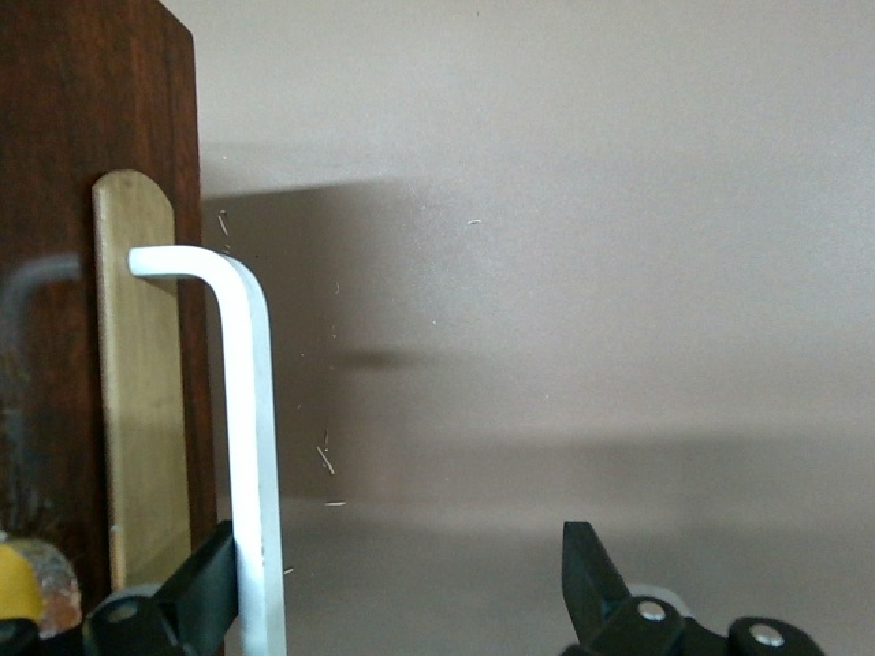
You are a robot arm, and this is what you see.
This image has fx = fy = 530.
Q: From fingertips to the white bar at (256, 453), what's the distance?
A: Around 2.2 inches.
